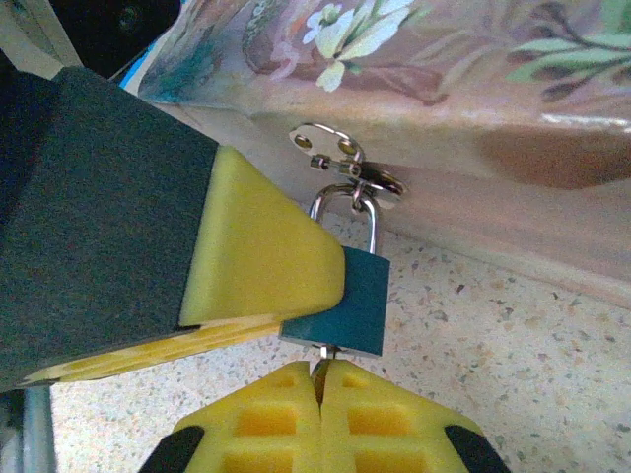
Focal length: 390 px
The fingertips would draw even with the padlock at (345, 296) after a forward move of 1.0 centimetres.
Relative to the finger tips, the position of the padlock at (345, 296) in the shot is higher.
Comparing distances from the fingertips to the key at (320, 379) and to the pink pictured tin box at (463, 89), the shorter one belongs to the key.
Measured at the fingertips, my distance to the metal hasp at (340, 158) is 5.5 centimetres.
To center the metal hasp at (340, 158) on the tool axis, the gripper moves 0.4 centimetres right and 4.9 centimetres up.
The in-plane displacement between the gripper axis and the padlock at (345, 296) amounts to 0.5 centimetres right and 1.9 centimetres up.
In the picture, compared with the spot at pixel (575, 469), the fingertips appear higher.
